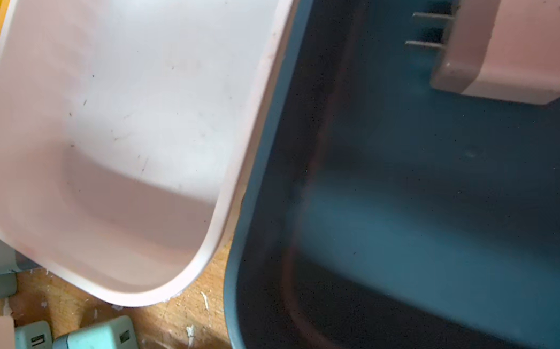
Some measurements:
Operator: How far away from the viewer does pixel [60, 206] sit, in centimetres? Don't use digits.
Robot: Twenty-one centimetres
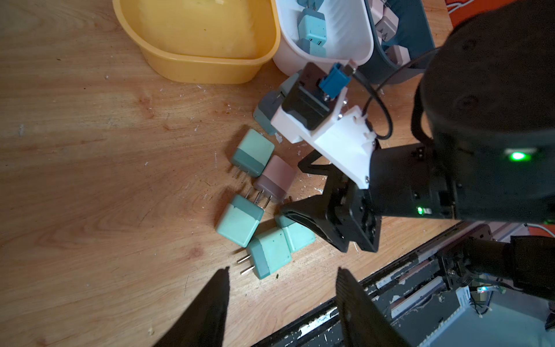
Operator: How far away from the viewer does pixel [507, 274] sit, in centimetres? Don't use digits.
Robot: Thirty-five centimetres
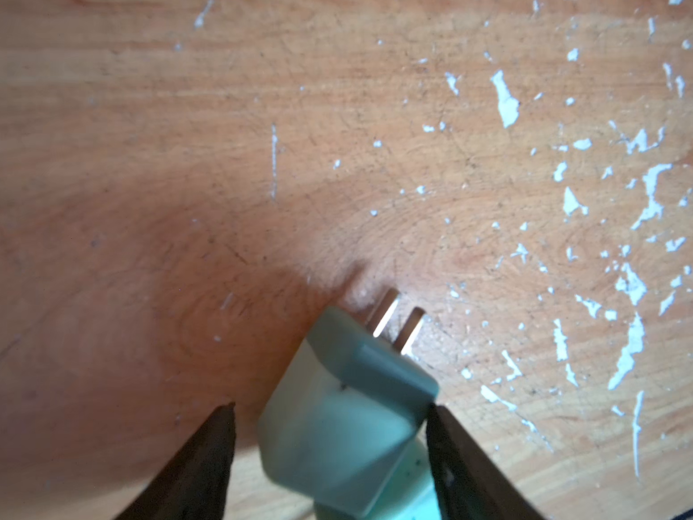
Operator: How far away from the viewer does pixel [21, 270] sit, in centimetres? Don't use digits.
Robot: Eight centimetres
